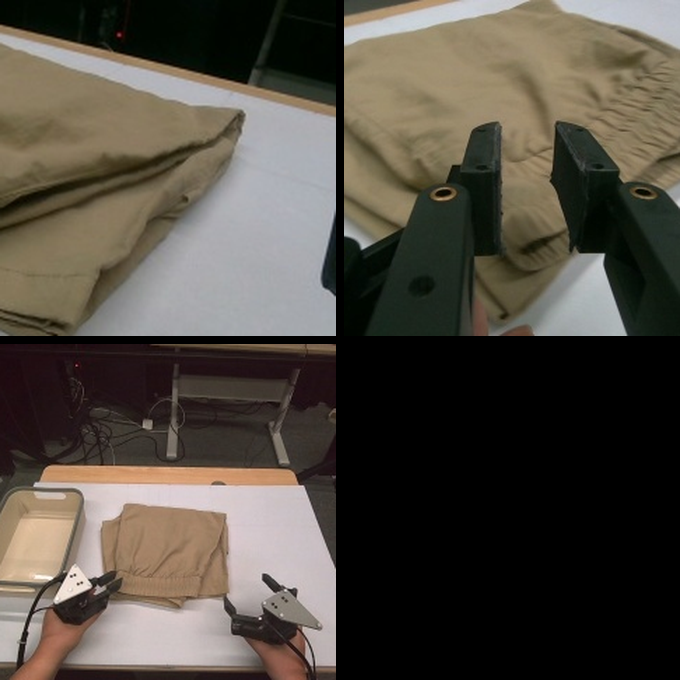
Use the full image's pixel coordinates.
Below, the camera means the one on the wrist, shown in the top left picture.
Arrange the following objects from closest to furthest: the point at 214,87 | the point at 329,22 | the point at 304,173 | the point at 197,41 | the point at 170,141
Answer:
the point at 170,141, the point at 304,173, the point at 214,87, the point at 329,22, the point at 197,41

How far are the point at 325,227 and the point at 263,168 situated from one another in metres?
0.067

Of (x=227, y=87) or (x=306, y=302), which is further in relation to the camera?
(x=227, y=87)

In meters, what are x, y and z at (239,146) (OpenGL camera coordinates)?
(0.052, 0.016, -0.340)

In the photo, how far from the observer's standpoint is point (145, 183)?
0.811 feet

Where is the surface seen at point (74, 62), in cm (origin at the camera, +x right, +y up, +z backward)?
(-10.3, 11.5, -45.0)

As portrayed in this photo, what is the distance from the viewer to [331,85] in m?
1.608

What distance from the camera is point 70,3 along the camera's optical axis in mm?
1500

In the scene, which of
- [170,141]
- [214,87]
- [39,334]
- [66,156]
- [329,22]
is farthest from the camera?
[329,22]

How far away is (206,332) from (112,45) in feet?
6.256

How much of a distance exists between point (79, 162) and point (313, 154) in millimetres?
205

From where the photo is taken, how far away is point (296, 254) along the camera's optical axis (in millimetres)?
236

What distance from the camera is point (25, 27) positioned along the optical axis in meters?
1.403

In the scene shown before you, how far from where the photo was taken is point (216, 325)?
0.593ft

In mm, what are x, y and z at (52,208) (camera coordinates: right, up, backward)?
(-59, -21, -209)

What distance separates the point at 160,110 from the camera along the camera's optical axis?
31.6cm

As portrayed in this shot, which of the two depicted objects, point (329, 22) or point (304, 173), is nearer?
point (304, 173)

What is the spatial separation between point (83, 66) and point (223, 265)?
0.300 meters

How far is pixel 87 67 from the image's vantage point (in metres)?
0.440

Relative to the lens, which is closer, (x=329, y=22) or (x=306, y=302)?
(x=306, y=302)

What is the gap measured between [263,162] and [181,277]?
150 millimetres

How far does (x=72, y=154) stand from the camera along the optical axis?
23.0 centimetres

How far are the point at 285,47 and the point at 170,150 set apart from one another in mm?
1480
